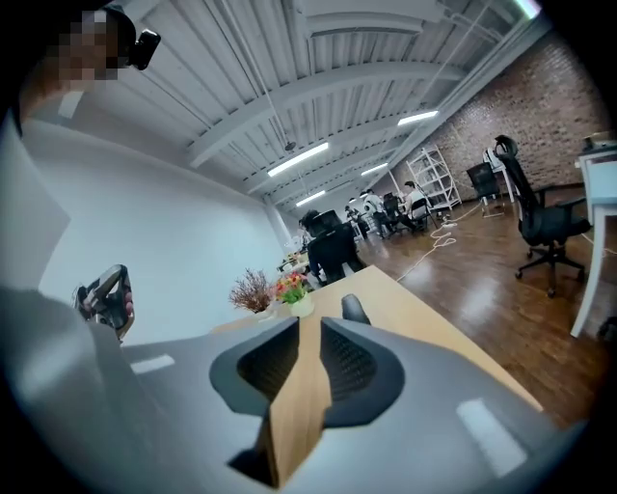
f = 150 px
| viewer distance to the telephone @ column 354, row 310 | 0.38 m |
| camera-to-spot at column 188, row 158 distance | 1.47 m |
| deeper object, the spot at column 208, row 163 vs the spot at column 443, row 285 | the spot at column 208, row 163 |
